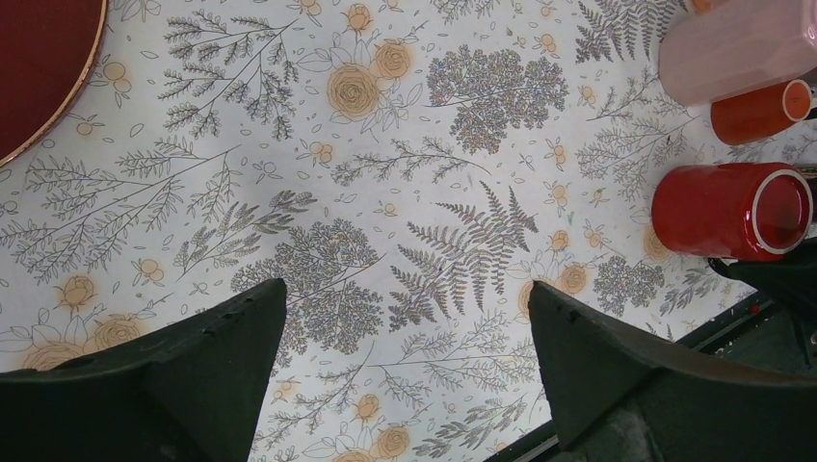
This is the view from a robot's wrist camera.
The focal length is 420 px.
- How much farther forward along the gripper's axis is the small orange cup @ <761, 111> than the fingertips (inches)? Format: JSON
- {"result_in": 10.0}
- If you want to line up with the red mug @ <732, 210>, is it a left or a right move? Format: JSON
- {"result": "right"}
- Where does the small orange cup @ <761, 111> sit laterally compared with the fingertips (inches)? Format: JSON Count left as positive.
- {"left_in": -13.0}
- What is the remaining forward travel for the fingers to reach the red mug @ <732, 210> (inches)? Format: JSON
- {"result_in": 5.9}
